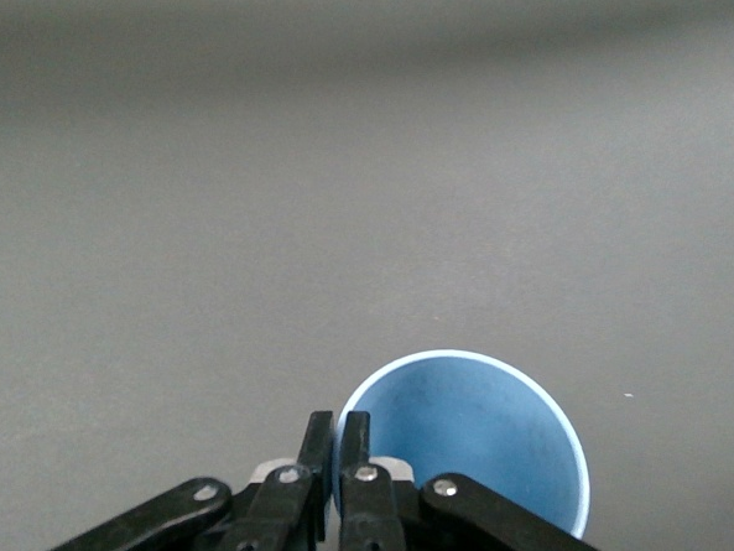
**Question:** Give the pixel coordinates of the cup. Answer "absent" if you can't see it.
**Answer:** (467, 437)

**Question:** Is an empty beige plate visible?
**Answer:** no

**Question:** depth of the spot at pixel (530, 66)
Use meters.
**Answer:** The spot at pixel (530, 66) sits 0.435m from the camera.

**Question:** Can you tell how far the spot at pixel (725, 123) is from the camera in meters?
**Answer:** The camera sees the spot at pixel (725, 123) at a depth of 0.456m.

